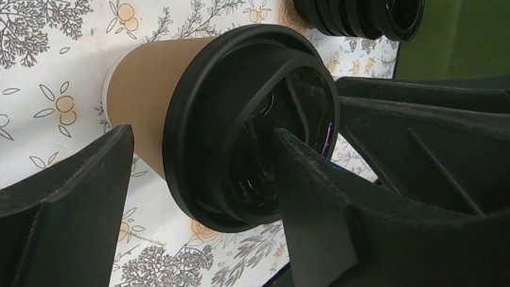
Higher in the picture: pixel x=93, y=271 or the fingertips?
In the picture, the fingertips appear higher than pixel x=93, y=271.
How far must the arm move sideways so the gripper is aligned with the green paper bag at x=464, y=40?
Looks like 27.5 cm right.
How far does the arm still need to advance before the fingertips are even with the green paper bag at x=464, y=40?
Still 20.9 cm.
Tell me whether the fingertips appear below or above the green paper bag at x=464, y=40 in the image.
In the image, the fingertips are below the green paper bag at x=464, y=40.
